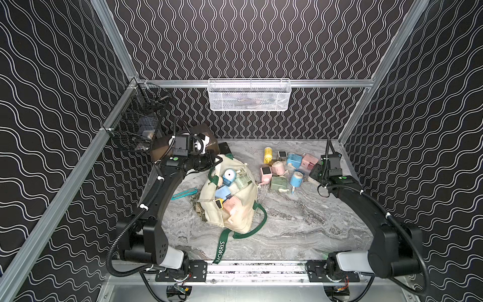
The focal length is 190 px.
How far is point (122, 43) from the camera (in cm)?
81.0
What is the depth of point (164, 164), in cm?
57.2
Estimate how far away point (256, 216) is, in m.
0.911
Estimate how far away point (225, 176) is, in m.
0.915
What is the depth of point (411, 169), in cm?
73.9
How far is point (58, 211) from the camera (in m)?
0.520
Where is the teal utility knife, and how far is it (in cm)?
(194, 190), 98.6 cm
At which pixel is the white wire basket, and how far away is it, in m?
(275, 97), 0.885 m
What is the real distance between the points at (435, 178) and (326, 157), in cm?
36.0
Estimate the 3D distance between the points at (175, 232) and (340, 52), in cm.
111.6
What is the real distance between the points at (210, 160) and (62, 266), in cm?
54.8
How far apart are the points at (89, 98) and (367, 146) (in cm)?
127.6
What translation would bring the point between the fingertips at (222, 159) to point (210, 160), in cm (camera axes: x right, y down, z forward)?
-3.0, 0.4, -10.7
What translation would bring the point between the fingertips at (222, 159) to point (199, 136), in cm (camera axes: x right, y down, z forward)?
-8.4, -9.6, -5.8
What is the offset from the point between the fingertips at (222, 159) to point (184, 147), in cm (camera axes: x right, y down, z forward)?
-10.6, -4.1, -18.1
